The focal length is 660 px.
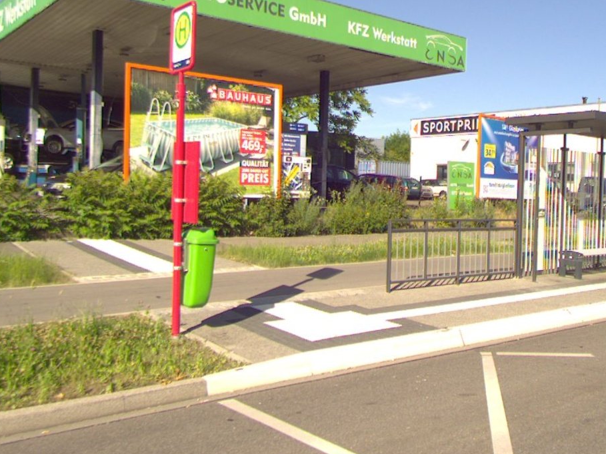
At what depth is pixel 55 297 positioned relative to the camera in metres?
8.05

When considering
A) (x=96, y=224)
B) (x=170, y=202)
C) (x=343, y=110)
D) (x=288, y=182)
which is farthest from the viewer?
(x=343, y=110)

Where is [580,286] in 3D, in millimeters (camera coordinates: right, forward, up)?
(4211, 9720, -872)

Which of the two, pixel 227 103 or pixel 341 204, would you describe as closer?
pixel 227 103

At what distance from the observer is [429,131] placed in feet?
160

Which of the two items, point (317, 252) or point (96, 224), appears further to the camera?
point (96, 224)

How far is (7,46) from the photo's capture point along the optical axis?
22.1 metres

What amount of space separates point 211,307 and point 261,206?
8515 mm

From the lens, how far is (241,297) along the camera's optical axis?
829cm

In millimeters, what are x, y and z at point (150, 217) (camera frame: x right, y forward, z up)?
(-3070, 13875, 198)

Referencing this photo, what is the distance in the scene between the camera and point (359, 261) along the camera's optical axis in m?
11.8

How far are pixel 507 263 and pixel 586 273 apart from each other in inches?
57.8

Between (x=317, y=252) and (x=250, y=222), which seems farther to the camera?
(x=250, y=222)

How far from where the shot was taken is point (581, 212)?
1164 cm

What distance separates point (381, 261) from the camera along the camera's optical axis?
1185 centimetres

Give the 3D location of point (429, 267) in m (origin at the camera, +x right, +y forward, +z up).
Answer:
(2.19, 11.27, -0.68)

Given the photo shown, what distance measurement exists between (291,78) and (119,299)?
62.8 ft

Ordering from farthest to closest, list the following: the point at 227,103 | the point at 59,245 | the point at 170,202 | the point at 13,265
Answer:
1. the point at 227,103
2. the point at 170,202
3. the point at 59,245
4. the point at 13,265

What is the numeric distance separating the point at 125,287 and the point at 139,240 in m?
4.86

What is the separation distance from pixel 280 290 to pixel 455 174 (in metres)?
13.1

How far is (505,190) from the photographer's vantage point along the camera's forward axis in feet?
72.2

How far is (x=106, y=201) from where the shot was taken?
13.6 m

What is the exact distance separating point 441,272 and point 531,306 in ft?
6.18
